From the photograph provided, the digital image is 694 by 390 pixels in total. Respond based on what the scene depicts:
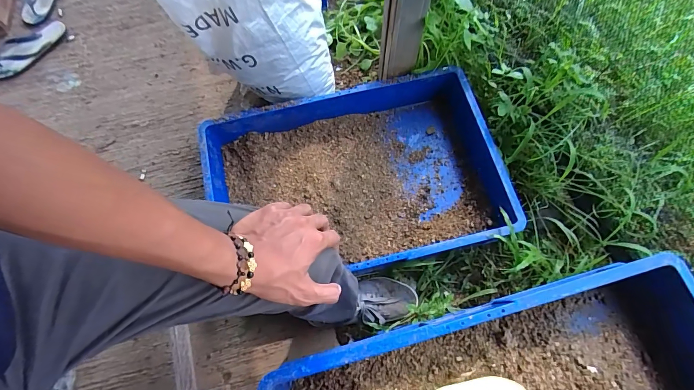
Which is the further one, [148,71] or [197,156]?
[148,71]

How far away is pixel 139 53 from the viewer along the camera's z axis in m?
1.127

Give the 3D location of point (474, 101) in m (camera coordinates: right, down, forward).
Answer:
(0.334, -0.245, 0.905)

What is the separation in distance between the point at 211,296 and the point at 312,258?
0.109 metres

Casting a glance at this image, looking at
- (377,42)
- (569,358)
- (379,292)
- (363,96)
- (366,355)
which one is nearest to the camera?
(366,355)

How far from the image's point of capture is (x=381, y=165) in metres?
0.943

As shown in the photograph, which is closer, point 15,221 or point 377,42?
point 15,221

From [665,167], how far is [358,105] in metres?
0.724

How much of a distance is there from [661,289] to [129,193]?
79.5 centimetres

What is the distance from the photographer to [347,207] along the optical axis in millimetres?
888

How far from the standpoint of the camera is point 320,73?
91.6cm

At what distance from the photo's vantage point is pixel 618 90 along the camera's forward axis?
2.644 feet

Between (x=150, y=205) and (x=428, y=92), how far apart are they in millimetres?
855

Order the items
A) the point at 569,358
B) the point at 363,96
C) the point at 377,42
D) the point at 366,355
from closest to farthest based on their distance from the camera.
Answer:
the point at 366,355 → the point at 569,358 → the point at 363,96 → the point at 377,42

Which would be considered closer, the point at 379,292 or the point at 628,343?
the point at 628,343

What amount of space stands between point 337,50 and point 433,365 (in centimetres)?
91.4

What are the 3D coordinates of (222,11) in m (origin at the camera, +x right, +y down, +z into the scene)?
(-0.242, -0.356, 0.670)

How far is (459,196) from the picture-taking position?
3.023 feet

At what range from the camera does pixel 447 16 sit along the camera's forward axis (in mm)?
911

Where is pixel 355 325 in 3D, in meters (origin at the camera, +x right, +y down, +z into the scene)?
(0.019, 0.312, 0.821)

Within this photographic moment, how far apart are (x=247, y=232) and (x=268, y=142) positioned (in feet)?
2.082

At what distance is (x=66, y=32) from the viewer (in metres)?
1.146

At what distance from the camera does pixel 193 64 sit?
1088mm
